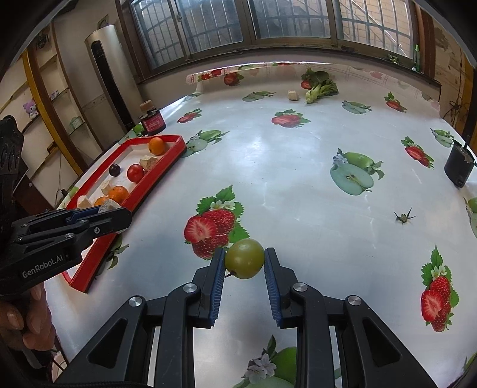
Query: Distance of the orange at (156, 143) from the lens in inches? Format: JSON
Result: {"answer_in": 11.9}
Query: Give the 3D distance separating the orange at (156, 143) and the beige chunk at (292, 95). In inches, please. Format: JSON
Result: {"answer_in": 12.9}
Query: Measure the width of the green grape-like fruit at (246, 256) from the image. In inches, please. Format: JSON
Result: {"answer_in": 1.0}
